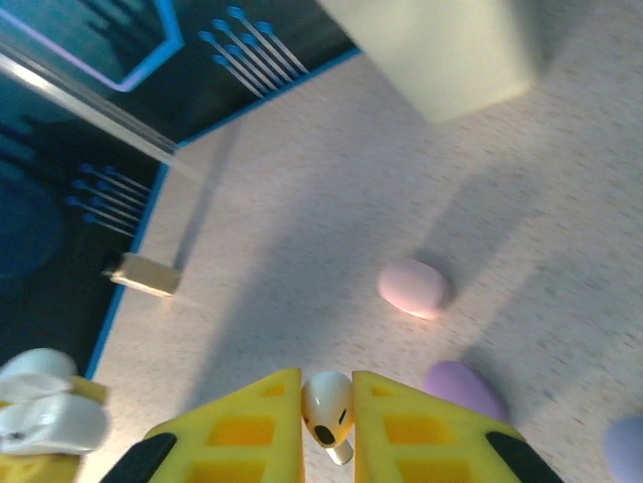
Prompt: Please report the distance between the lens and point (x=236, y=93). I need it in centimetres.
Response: 70.3cm.

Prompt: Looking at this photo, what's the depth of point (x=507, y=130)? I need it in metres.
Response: 0.338m.

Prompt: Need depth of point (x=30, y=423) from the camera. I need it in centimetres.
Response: 16.1cm.

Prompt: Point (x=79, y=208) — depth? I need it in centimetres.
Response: 76.1cm.

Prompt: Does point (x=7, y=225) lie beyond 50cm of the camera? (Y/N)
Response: Y.

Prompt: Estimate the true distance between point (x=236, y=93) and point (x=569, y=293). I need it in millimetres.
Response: 625mm.

